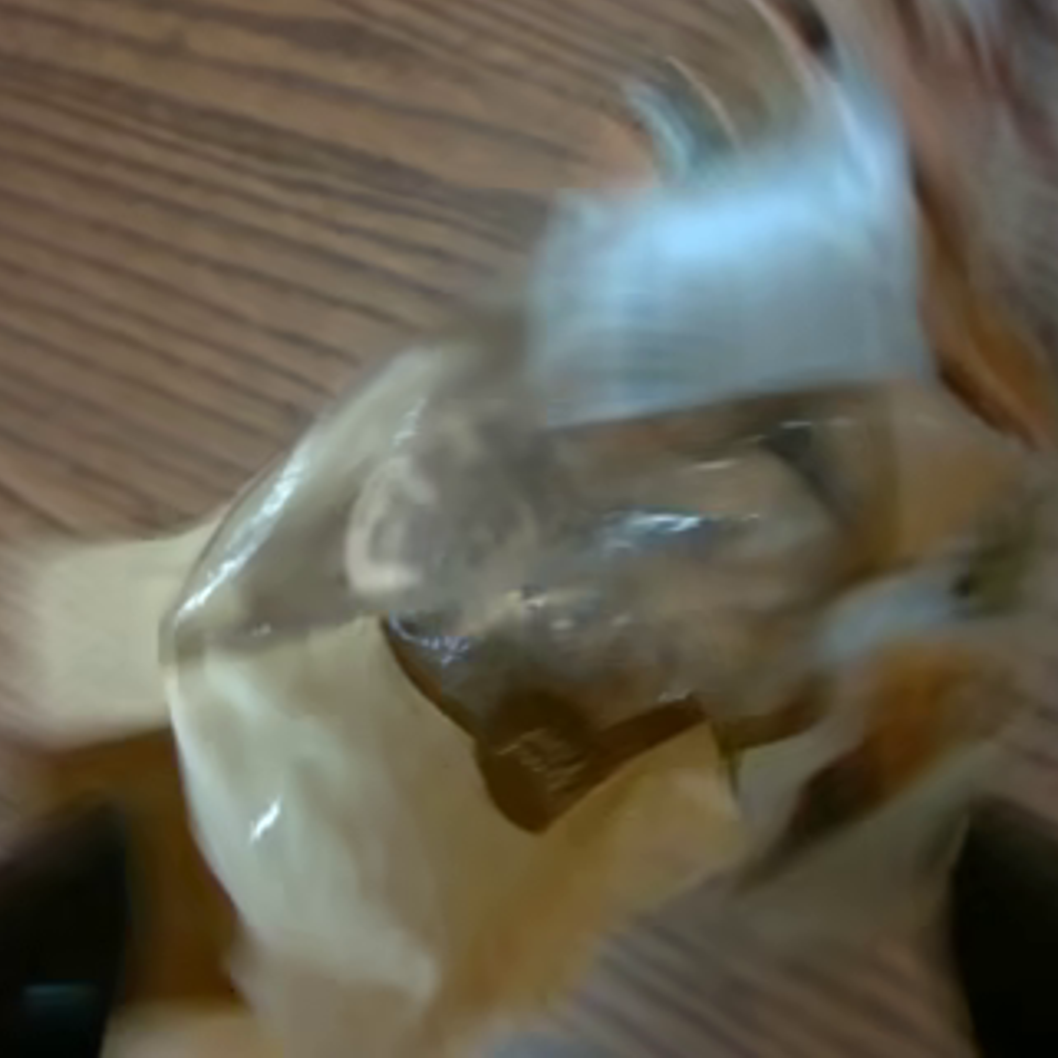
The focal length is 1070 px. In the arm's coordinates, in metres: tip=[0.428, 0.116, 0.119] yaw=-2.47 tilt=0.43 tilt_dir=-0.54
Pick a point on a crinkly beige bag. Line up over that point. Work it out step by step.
Crinkly beige bag: at (601, 608)
Where the gripper would land: (629, 631)
Error right in the image ≈ -0.005 m
Error up in the image ≈ 0.004 m
Image right, in the arm's axes = (cos(yaw), sin(yaw)) = (cos(-2.47), sin(-2.47)) = (-0.783, -0.622)
Image up, in the arm's axes = (-sin(yaw), cos(yaw)) = (0.622, -0.783)
Move = error right × image right + error up × image up = -0.005 × (-0.783, -0.622) + 0.004 × (0.622, -0.783) = (0.006, 0.000) m
Goal = tip + move = (0.428, 0.116) + (0.006, 0.000) = (0.434, 0.116) m
Distance to move = √(0.006² + 0.000²) = 0.006 m
Lined up before the move (within 0.02 m)? 0.006 < 0.02, so yes
